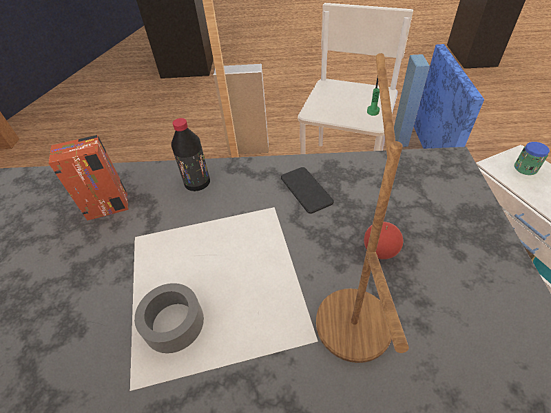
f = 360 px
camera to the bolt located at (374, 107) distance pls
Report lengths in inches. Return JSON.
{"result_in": 17.7}

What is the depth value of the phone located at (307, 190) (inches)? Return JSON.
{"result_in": 33.9}

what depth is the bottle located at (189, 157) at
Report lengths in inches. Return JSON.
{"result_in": 32.1}

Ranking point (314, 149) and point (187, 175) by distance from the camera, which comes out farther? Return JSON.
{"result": "point (314, 149)"}

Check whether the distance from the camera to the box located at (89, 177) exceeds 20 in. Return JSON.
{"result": true}

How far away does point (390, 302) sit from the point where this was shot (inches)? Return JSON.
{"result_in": 14.9}

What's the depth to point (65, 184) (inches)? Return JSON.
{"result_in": 29.9}

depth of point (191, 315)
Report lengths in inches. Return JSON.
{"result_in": 24.3}

